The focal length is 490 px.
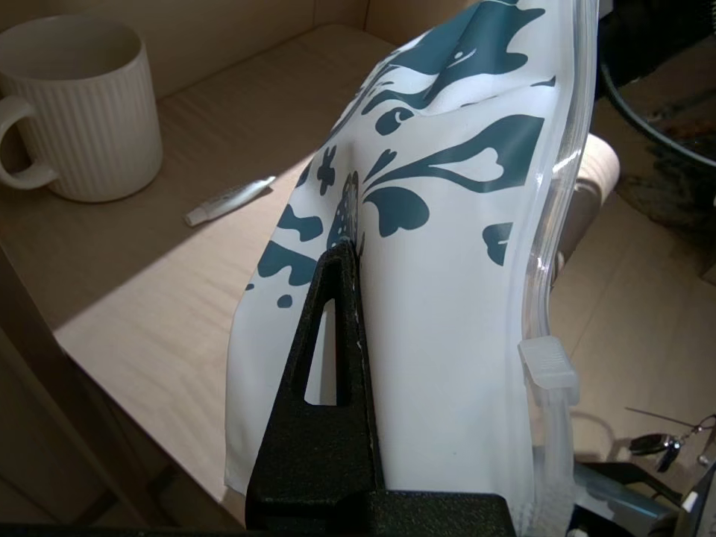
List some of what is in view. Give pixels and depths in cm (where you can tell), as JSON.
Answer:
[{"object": "bag", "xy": [456, 298]}, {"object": "white ribbed mug", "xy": [74, 112], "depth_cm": 28.9}]

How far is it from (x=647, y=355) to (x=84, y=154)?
136.3 cm

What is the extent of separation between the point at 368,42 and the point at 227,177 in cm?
27.6

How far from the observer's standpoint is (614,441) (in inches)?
44.14

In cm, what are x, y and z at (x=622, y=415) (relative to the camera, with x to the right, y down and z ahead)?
(60.5, 33.7, 116.9)

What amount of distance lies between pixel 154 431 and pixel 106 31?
0.905ft

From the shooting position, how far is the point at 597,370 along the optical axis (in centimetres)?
123.2

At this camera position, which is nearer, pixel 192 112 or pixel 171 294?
pixel 171 294

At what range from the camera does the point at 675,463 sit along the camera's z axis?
2.079 feet

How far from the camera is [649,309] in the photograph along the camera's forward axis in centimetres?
138.2

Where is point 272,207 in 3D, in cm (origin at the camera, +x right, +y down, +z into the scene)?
(-6.4, -4.5, 35.8)

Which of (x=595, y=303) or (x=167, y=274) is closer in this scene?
(x=167, y=274)

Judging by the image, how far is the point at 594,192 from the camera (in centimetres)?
44.1

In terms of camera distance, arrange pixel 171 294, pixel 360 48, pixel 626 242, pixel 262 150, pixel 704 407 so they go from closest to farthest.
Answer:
pixel 171 294, pixel 262 150, pixel 360 48, pixel 704 407, pixel 626 242

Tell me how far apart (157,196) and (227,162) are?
0.207 ft

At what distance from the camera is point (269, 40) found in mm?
509

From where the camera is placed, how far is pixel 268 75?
477 mm

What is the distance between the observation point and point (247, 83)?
0.462m
